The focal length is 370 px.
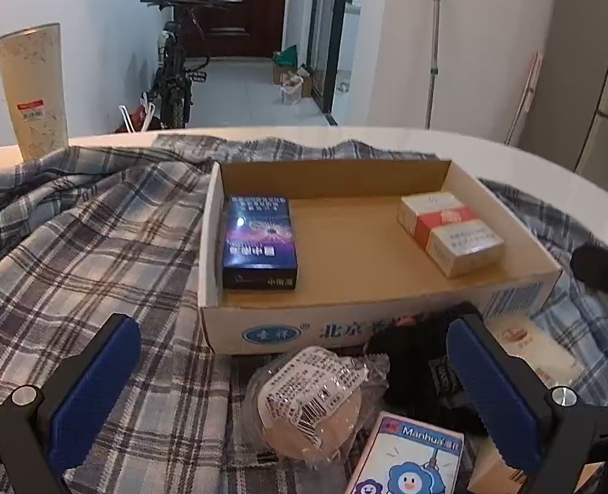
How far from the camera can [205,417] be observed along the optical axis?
0.182m

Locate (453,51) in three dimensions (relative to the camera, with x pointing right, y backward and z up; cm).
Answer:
(68.5, -140.0, 85.9)

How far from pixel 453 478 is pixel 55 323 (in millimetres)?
257

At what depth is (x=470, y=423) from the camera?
0.608ft

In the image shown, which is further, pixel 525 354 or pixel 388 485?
pixel 525 354

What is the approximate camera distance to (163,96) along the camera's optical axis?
1.736 m

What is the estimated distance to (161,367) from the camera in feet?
0.670

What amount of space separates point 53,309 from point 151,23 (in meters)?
3.017

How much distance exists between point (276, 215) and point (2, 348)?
0.235 meters

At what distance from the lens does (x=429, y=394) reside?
181 millimetres

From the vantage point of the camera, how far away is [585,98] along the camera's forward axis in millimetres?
1255

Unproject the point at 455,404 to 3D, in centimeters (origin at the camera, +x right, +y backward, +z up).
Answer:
(8.7, -18.9, -9.3)

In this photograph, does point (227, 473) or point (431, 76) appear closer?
point (227, 473)

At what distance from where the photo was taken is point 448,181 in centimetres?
36.5

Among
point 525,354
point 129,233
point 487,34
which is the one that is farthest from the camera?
point 487,34

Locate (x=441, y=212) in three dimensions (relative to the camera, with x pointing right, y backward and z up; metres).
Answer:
(0.121, -0.308, 0.028)

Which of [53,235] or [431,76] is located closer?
[53,235]

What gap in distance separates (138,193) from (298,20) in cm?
339.2

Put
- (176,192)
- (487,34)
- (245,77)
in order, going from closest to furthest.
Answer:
(176,192)
(487,34)
(245,77)

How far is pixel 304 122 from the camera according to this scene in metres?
2.455

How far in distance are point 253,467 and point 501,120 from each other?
78.60 inches

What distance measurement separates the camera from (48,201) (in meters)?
0.267

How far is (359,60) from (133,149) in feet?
5.145
